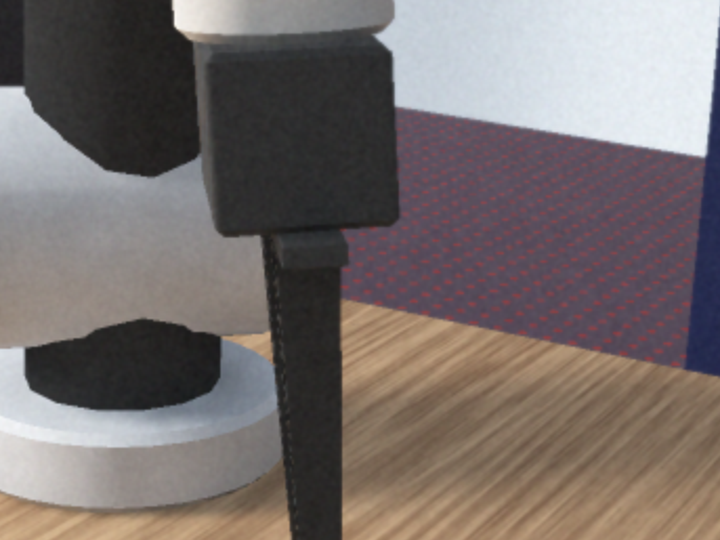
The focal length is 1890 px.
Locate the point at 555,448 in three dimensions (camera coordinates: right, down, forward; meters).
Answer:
(0.091, 0.084, 0.884)

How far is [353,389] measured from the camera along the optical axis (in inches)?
37.33

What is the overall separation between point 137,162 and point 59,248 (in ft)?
0.152

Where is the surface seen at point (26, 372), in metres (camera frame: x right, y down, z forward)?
(-0.145, 0.045, 0.845)

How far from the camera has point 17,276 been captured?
2.535ft

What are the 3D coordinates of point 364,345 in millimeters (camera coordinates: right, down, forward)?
(2, 40, 1012)

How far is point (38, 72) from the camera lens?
780 mm

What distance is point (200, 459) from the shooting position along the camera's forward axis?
2.628 ft

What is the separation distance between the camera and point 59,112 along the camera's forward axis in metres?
0.777

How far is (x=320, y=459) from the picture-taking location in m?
0.512

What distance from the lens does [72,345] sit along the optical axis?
81.0 centimetres

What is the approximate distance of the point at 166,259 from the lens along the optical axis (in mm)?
787

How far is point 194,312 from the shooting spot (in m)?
0.808
